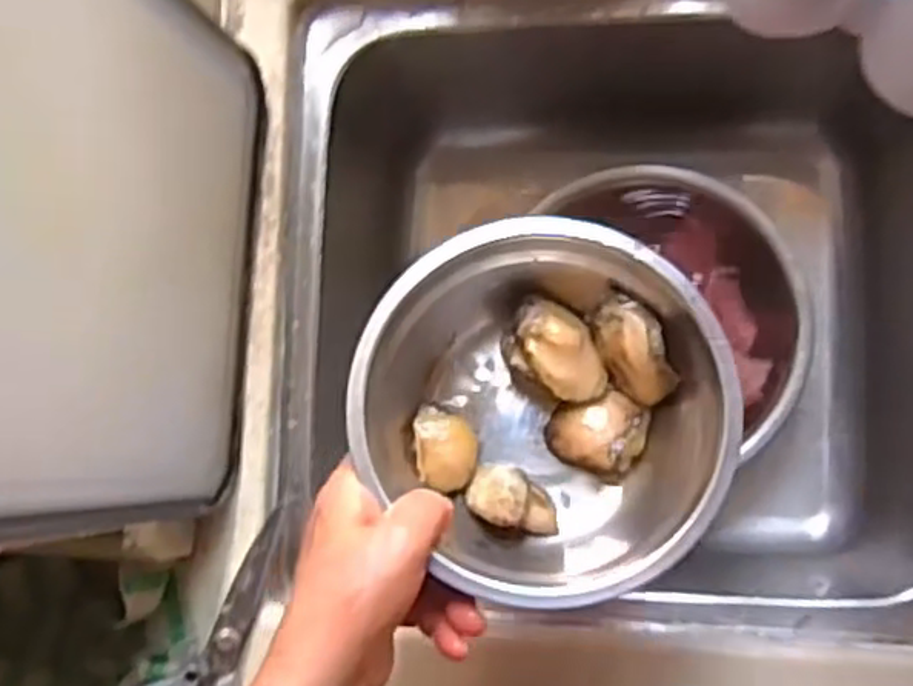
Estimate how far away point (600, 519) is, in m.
0.429
